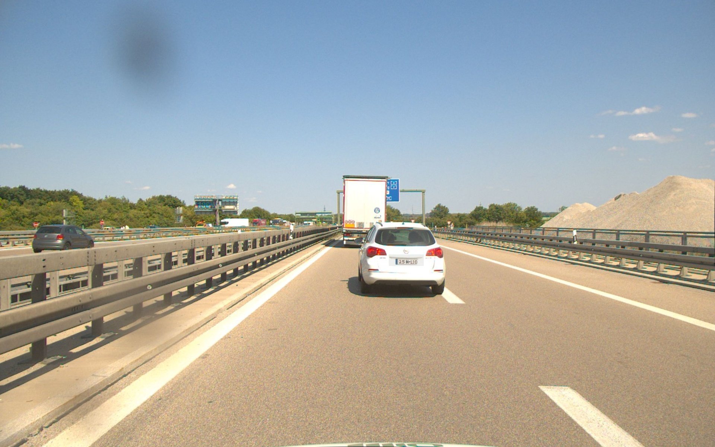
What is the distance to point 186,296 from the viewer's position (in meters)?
11.1

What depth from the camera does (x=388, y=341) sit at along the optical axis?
7.71 metres

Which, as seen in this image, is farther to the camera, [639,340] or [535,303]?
[535,303]

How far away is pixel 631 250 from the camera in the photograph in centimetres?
1949

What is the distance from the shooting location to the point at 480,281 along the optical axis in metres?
15.7

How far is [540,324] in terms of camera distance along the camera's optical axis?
9.10 metres

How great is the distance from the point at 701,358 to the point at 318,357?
4.42 metres

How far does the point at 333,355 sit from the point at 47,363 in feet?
9.64

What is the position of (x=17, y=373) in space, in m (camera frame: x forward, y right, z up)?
(5.56, -3.20, -1.35)

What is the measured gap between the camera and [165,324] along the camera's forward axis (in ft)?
27.3

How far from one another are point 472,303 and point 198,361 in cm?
633

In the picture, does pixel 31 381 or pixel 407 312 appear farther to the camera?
pixel 407 312

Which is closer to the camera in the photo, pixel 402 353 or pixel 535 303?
pixel 402 353

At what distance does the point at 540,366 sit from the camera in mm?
6465

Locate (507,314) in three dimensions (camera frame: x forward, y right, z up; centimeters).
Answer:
(1011, 242, -151)

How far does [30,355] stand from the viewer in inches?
250

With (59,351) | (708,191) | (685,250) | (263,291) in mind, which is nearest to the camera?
(59,351)

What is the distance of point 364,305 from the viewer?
10997 millimetres

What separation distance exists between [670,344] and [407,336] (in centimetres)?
337

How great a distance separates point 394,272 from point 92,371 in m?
6.55

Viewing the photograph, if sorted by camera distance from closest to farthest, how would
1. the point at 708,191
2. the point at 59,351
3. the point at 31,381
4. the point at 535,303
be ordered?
the point at 31,381 → the point at 59,351 → the point at 535,303 → the point at 708,191

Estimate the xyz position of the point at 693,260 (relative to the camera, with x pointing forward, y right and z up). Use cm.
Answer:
(1598, 876, -102)

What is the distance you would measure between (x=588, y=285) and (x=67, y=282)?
11.7 meters
